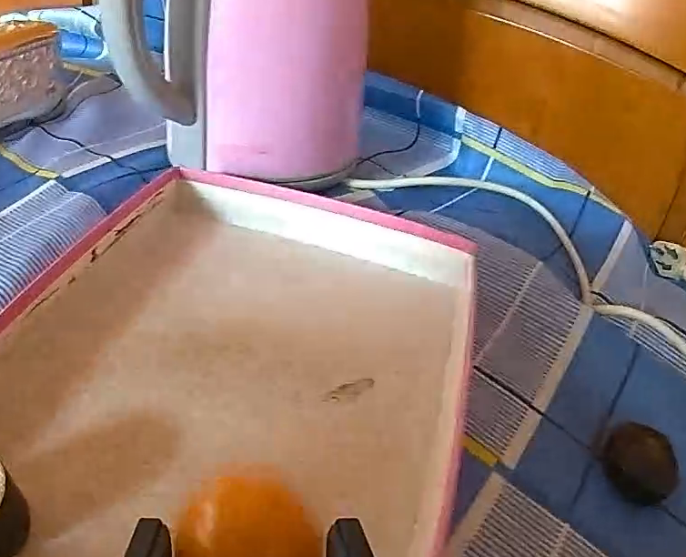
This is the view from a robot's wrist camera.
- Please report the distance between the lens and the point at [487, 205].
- 0.422 meters
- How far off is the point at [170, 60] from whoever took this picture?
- 0.331 meters
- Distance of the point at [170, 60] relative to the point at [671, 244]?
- 0.421 meters
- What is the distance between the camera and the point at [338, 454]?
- 0.216 meters
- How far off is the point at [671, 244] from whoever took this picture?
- 0.434 meters
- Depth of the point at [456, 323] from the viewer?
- 0.285 meters
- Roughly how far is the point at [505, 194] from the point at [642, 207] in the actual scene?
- 0.135 meters
